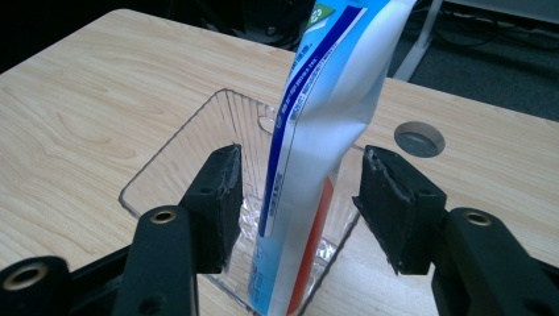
State how much farther from the camera the point at (137, 207) is than the point at (220, 217). In inches, please. Just the number.
3.2
Pick the farther one: the point at (402, 241) or the point at (255, 40).
point at (255, 40)
How far does the camera sit from the point at (90, 187) in inches? Just the number.
11.1
how far away is the point at (538, 69) from the camera in this shot
In inches, please. Just the number.
52.7
How far does the camera sit from the point at (530, 45) in inches? Just the number.
57.0
What is the direct line distance between the point at (402, 241) and the point at (255, 40) in inches? Just the number.
59.9
If you measured straight from the point at (538, 69) to the point at (137, 207) with a ruler, what would you get in inches? Just the number.
71.3
